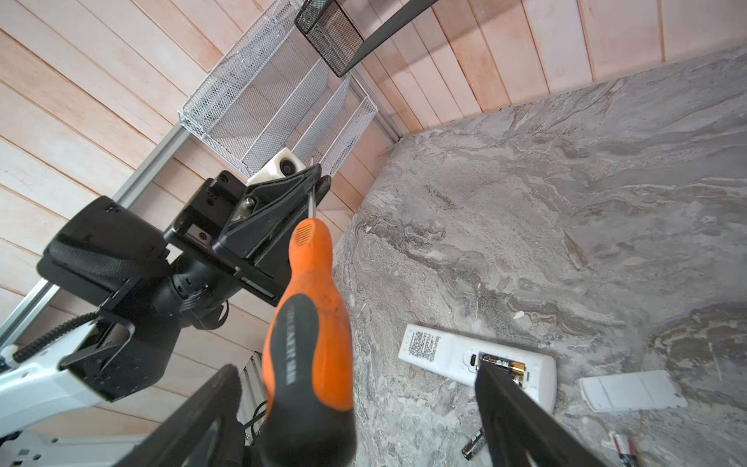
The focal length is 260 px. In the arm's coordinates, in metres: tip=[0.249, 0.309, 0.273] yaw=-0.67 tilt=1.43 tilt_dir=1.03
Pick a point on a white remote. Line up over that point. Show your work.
White remote: pixel (452, 355)
Spot straight below the gripper: (353, 378)
Error right in the image ≈ -0.054 m (as if seen from straight overhead; perspective puts the point's pixel right of the landing spot)
Error up in the image ≈ 0.117 m
Image right, in the arm's axes = (cos(yaw), sin(yaw)) = (cos(-0.67), sin(-0.67)) = (0.784, -0.621)
Image up, in the arm's axes = (-sin(yaw), cos(yaw)) = (0.621, 0.784)
Move = error right × image right + error up × image up = -0.054 × (0.784, -0.621) + 0.117 × (0.621, 0.784) = (0.030, 0.125) m
New position = tip + move = (0.249, 0.309) + (0.030, 0.125) = (0.279, 0.434) m
Length of the move = √(0.030² + 0.125²) = 0.129 m
Already lined up (within 0.02 m)? 0.129 ≥ 0.02, so no
